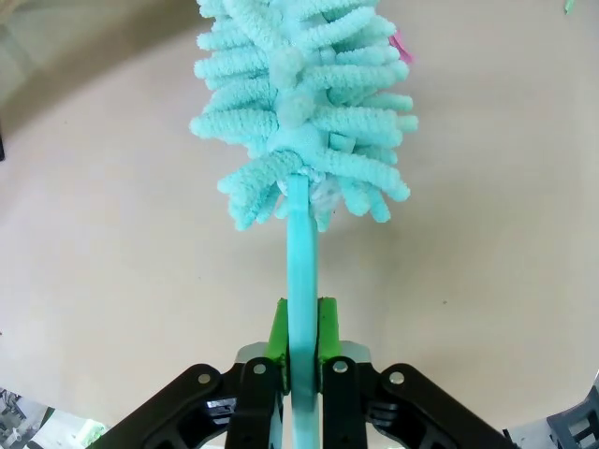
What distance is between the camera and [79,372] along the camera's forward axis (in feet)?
1.188

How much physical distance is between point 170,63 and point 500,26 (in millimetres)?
229

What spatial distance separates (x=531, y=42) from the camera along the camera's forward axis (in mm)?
163

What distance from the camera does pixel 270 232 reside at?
0.794ft

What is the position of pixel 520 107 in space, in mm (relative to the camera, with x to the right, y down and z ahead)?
(147, -82, 180)

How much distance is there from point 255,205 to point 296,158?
0.023 meters

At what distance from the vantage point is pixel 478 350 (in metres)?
0.246

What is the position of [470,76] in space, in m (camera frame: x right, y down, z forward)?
(0.109, -0.099, 0.182)

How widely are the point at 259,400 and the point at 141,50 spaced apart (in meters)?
0.248

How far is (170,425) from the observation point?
77 millimetres

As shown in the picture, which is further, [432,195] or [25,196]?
[25,196]

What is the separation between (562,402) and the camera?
0.821 feet

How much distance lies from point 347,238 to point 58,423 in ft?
2.672

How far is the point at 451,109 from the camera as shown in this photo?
0.629ft

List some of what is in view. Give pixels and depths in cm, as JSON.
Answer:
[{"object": "fluffy teal duster", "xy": [305, 102], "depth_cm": 9.2}]

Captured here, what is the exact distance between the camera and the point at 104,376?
1.143ft

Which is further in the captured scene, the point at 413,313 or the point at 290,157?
the point at 413,313

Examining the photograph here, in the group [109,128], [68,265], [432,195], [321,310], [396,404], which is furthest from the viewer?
[68,265]
